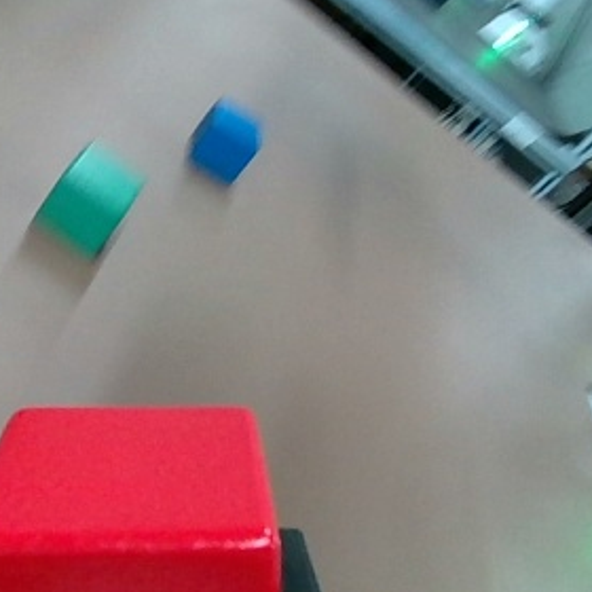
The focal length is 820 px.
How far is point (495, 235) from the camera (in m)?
1.18
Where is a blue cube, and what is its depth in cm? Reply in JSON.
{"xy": [225, 144], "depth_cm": 75.2}
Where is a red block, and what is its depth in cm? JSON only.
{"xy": [117, 538], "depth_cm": 11.8}
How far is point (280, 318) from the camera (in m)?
0.67
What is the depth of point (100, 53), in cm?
82.2
